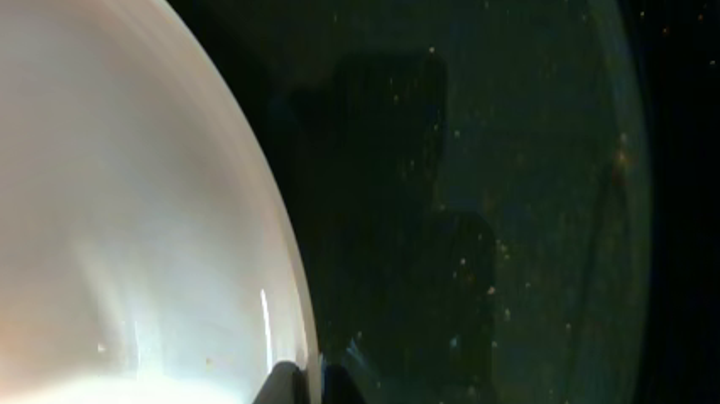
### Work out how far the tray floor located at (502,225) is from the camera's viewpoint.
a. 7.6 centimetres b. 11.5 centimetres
b

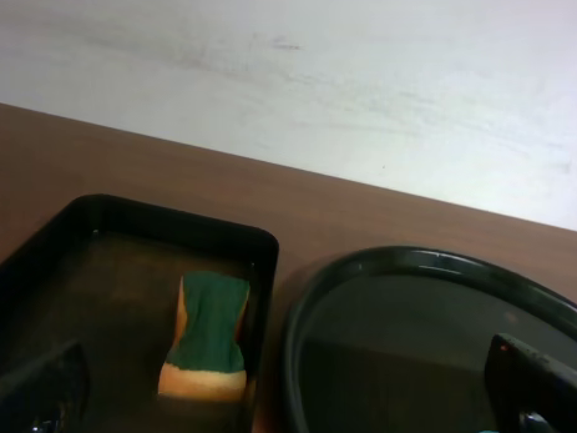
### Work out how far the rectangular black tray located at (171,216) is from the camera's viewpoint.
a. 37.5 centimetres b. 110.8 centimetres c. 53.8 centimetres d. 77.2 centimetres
a

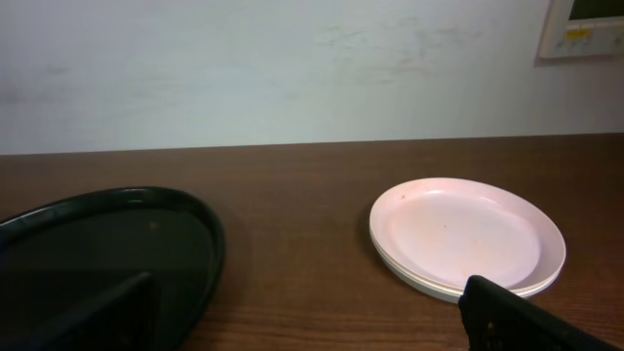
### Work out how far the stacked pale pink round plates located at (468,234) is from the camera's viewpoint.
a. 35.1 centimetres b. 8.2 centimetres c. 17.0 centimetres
a

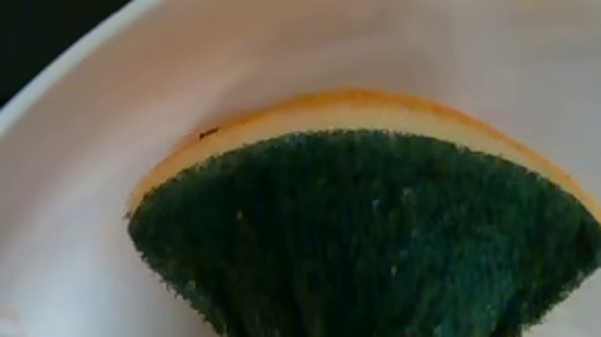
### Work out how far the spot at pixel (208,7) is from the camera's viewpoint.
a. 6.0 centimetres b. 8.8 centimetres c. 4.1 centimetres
b

